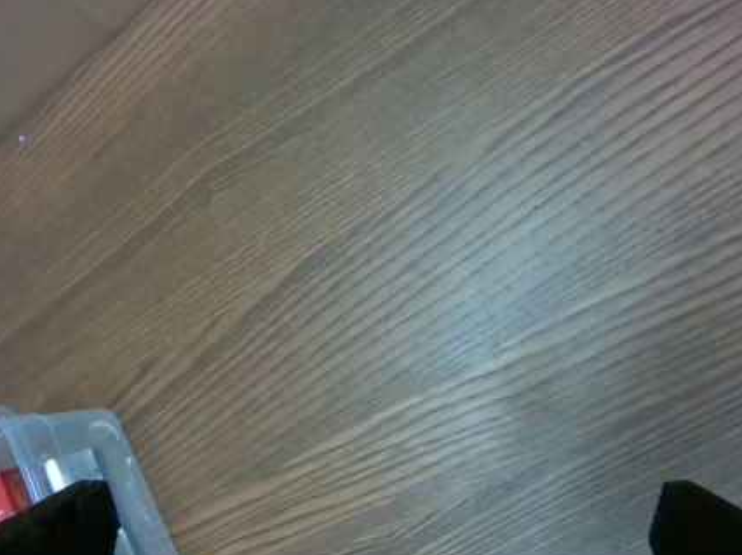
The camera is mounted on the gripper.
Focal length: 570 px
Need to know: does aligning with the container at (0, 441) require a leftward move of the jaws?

Yes

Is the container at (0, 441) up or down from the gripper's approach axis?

Down

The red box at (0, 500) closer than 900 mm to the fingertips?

Yes

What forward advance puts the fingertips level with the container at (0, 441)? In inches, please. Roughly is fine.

9 in

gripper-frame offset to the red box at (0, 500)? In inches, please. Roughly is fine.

Left: 10 in, down: 8 in, forward: 9 in

